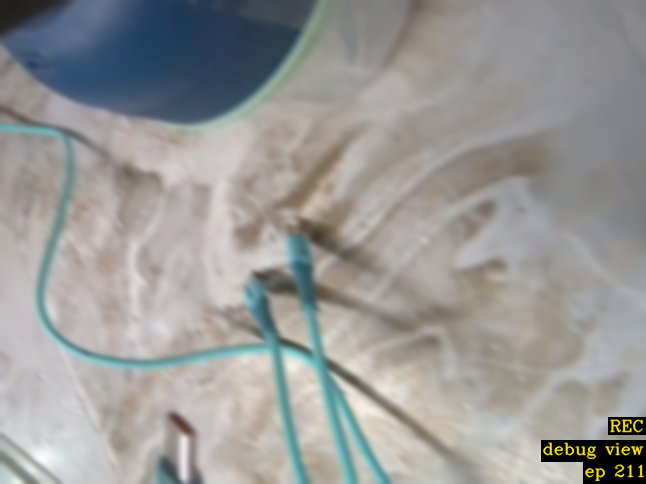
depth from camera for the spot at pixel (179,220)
That's 9.7 inches.

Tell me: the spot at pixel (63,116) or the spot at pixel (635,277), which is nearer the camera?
The spot at pixel (635,277).

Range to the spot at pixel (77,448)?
Looks like 11.9 inches.

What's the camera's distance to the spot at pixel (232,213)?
Maybe 9.2 inches.

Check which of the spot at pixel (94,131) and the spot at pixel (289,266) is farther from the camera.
I think the spot at pixel (94,131).

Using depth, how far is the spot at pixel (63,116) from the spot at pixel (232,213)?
Close to 4.8 inches.

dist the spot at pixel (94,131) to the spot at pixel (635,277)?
It's about 8.9 inches.

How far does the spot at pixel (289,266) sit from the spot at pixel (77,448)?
Around 7.5 inches.

